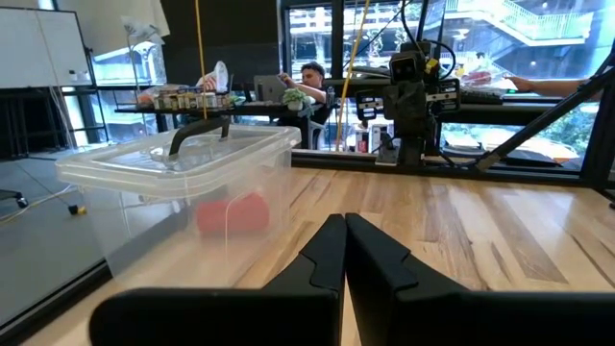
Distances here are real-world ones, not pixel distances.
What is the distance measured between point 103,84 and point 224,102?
2.273m

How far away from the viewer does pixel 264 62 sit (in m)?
3.371

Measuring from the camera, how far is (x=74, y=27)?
3.778 metres

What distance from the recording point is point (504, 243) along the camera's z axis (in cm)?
41.2

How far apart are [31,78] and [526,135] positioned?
15.614 feet

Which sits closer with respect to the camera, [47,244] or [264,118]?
[47,244]

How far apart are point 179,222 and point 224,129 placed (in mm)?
166

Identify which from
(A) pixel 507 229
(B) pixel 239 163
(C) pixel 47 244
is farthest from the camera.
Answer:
(C) pixel 47 244

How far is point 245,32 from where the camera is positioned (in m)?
3.338

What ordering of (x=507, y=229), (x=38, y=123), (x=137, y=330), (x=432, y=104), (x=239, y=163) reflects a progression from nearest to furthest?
(x=137, y=330) < (x=239, y=163) < (x=507, y=229) < (x=432, y=104) < (x=38, y=123)

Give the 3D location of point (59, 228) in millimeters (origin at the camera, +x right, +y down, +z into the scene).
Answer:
(-1610, 335, 1968)

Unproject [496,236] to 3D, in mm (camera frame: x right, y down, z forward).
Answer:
(258, 84, 427)

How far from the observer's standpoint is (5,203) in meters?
2.484

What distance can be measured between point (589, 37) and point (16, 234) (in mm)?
4642

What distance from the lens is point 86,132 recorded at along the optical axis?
4082mm

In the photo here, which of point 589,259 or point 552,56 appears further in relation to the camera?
point 552,56

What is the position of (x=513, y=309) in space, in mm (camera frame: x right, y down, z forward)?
(22, 15, 33)

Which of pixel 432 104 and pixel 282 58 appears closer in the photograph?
pixel 432 104

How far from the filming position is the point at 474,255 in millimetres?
392

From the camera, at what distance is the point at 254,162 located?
0.384 m

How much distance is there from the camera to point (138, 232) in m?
0.361

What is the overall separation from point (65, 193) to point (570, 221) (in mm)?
3243

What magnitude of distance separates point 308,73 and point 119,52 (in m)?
2.688
